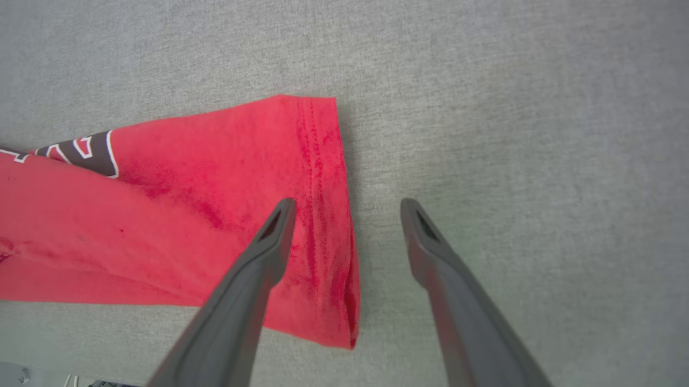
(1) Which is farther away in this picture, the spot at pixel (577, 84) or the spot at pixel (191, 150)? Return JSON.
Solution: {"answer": "spot at pixel (191, 150)"}
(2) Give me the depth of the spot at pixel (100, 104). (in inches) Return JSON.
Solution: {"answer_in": 7.0}
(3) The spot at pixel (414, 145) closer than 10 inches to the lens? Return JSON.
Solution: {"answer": true}
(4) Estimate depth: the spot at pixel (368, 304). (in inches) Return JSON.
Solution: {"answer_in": 5.6}
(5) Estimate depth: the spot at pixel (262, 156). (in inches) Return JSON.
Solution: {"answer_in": 5.7}
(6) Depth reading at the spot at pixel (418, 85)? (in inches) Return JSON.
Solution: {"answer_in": 5.4}
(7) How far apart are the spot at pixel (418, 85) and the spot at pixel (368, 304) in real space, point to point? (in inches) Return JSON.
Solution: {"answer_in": 4.7}
